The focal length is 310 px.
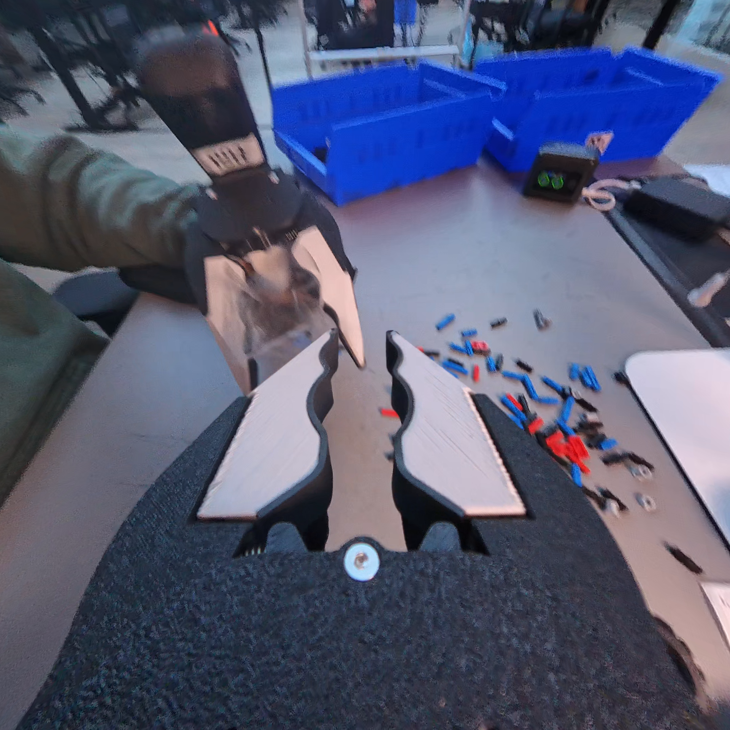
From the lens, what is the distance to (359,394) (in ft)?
0.875

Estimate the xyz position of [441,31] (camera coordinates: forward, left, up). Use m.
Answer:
(4.155, -1.034, 4.526)

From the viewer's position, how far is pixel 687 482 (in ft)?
0.710

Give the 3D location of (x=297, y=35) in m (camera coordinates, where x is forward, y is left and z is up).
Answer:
(4.503, 0.987, 4.850)

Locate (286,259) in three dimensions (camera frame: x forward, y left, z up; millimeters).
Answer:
(232, 60, 80)

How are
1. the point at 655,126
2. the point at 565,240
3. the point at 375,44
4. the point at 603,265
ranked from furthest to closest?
the point at 375,44
the point at 655,126
the point at 565,240
the point at 603,265

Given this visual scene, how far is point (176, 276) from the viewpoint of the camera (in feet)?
1.116

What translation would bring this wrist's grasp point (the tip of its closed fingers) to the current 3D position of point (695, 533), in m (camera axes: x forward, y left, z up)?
(0.045, -0.213, -0.123)

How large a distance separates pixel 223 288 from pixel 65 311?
245 millimetres

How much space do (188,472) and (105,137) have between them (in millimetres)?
3861

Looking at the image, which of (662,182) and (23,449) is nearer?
(23,449)

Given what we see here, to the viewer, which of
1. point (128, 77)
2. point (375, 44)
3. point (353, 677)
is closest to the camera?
point (353, 677)

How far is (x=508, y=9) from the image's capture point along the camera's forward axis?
1756 millimetres

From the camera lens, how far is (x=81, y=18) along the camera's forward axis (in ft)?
7.452

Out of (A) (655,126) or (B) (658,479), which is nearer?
(B) (658,479)

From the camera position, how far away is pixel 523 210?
0.435 meters

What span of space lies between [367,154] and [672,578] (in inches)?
19.61

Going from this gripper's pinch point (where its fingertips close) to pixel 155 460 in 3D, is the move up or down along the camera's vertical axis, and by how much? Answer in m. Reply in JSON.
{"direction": "down", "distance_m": 0.088}

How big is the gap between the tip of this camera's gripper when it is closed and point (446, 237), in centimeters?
31.2

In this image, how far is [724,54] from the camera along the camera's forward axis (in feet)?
11.548

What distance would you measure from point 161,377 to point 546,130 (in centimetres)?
59.4

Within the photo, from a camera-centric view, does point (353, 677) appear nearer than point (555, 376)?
Yes

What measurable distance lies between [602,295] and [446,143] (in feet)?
1.029

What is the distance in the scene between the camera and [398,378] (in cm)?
10.3

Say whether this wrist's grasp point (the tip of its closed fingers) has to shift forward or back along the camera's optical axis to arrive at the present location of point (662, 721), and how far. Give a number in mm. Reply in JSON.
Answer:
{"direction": "back", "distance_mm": 114}

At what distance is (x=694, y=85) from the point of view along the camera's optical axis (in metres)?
0.423

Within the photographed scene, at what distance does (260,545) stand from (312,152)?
2.126 feet
